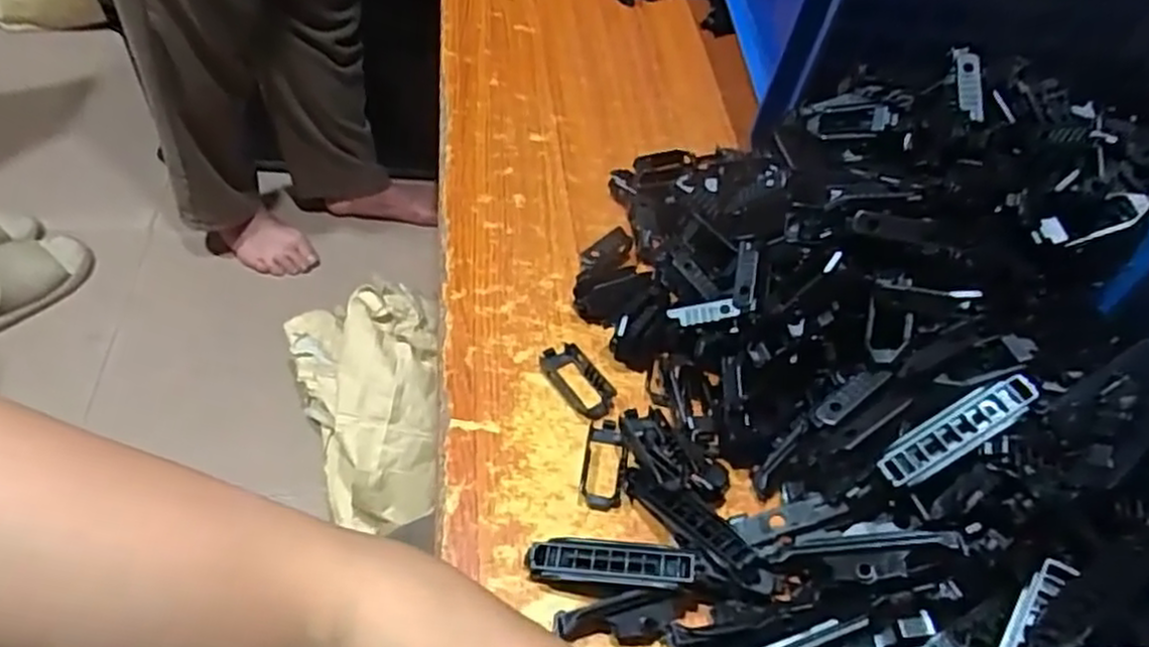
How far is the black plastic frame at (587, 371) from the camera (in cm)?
42.7
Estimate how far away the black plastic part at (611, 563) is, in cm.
34.1
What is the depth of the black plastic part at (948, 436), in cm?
33.1
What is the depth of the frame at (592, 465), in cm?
39.3
